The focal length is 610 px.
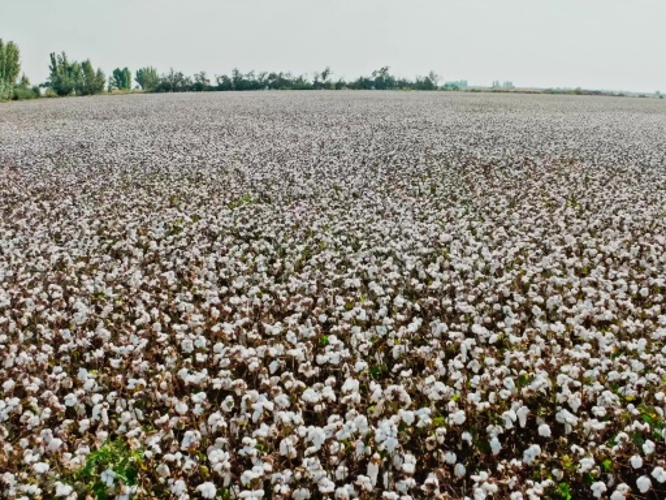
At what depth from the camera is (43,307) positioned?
8475 millimetres

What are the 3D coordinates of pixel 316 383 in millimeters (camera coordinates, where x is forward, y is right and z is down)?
(6155, -161, 1346)

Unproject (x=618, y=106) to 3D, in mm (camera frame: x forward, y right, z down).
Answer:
(56534, 27211, -13709)

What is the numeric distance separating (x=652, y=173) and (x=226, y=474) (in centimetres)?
1794

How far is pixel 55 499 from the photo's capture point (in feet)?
16.5

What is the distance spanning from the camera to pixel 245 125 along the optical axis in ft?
114

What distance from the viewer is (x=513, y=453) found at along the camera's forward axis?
532 centimetres

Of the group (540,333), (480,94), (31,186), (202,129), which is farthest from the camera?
(480,94)

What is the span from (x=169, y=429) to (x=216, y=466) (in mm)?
785

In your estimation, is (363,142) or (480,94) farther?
(480,94)

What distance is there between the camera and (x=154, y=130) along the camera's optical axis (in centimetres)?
3232

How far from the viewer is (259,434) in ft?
17.0

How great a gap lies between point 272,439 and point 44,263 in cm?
685

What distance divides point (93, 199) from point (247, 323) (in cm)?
972

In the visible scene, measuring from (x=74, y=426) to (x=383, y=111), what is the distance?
41.1 m

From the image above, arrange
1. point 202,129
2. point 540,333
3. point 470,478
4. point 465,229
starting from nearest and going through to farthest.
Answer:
point 470,478
point 540,333
point 465,229
point 202,129

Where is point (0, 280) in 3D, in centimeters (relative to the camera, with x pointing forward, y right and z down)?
(973, -514, 47)

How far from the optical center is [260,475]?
478cm

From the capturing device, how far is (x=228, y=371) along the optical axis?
6340 mm

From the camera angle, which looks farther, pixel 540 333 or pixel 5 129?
pixel 5 129

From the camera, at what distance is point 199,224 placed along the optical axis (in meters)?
13.1

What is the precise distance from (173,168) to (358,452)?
55.7 feet

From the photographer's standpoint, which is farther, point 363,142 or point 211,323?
point 363,142
